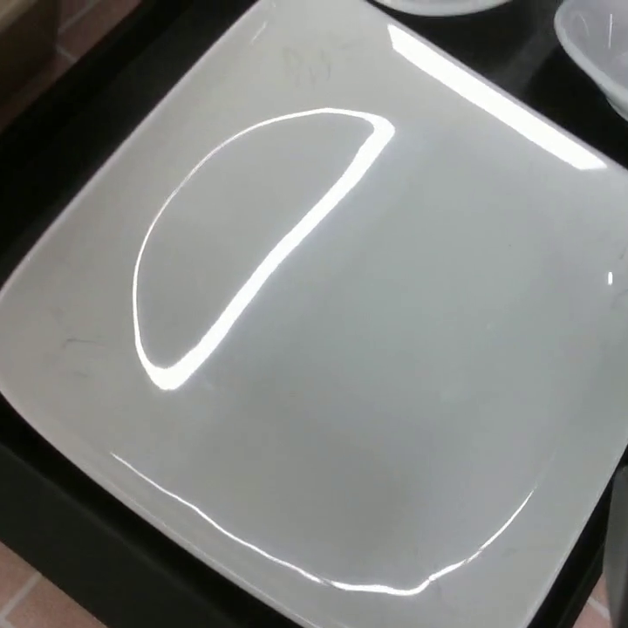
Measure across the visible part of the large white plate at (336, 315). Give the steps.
Physical span ≈ 24.2 cm
Opposite edges: (199, 556), (500, 91)
Apparent span = sqrt((500 - 199)^2 + (556 - 91)^2) = 554 px
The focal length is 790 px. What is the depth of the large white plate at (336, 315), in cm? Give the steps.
Depth = focal length * physical span / apparent span = 790 * 24.2 / 554 = 34.5 cm
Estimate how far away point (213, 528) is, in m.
0.29
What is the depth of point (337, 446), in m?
0.31
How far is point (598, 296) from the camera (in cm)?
35.1
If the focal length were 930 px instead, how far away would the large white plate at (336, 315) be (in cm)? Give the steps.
Depth = focal length * physical span / apparent span = 930 * 24.2 / 554 = 40.6 cm
